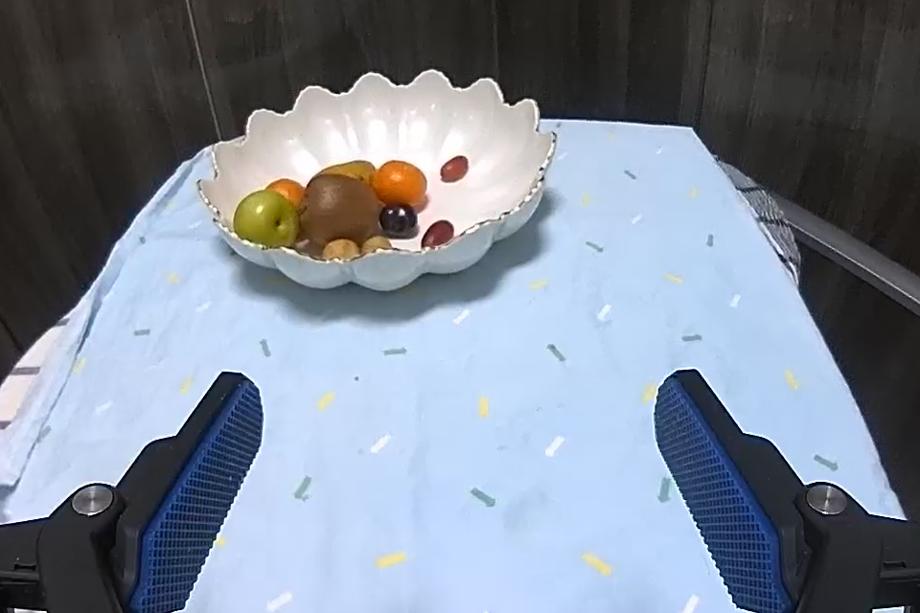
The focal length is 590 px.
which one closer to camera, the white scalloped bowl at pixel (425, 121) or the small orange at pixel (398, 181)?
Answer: The small orange.
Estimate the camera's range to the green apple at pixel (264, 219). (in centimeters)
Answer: 39.8 cm.
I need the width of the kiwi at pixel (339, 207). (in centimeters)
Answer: 5.7 cm.
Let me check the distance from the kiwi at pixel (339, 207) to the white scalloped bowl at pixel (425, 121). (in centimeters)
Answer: 17.5 cm.
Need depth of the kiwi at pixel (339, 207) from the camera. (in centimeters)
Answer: 41.9 cm.
